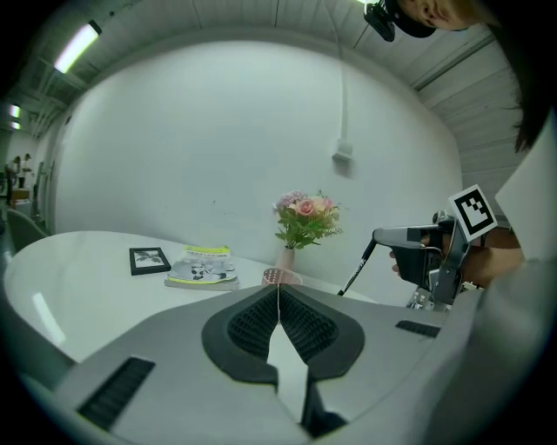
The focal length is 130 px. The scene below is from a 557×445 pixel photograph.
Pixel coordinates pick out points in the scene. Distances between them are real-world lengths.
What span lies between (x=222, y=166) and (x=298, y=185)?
0.356 meters

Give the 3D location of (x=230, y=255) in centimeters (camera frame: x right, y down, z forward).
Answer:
(-20.7, 14.3, 52.5)

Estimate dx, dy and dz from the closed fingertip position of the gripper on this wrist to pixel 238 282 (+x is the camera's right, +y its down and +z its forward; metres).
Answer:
(-0.126, 0.122, 0.246)

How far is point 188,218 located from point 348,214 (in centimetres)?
77.5

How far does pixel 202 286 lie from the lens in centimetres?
30.0

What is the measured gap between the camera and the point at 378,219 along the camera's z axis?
0.626 meters

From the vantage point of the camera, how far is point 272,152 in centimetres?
55.7

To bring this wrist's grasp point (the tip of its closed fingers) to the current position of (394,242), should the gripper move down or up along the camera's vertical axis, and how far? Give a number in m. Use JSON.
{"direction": "up", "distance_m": 0.023}

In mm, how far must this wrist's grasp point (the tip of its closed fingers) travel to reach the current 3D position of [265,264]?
490

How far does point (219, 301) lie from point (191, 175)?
2.149 ft

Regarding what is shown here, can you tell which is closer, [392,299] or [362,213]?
[362,213]

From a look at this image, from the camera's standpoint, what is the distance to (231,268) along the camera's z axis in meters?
0.430

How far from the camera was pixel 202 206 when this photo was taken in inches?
21.71

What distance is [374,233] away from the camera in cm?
19.3

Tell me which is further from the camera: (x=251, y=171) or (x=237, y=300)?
(x=251, y=171)

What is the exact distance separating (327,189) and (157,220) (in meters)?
0.865

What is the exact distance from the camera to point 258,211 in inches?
22.56

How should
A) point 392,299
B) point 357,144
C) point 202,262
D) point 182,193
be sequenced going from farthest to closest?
point 392,299
point 357,144
point 182,193
point 202,262

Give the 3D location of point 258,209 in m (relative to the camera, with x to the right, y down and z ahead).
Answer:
(-0.090, -0.058, 0.573)

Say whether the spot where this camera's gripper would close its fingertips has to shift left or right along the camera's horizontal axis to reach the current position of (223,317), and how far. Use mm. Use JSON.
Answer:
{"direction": "left", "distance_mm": 38}

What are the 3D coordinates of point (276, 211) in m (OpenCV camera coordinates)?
(-0.010, -0.036, 0.446)

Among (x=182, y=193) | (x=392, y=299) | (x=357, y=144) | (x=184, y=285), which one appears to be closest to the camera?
(x=184, y=285)

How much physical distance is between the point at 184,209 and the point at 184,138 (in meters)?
0.370

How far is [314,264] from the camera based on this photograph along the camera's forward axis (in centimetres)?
61.0

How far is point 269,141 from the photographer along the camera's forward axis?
551 mm

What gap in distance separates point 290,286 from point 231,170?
577 millimetres

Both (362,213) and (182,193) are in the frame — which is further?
(362,213)
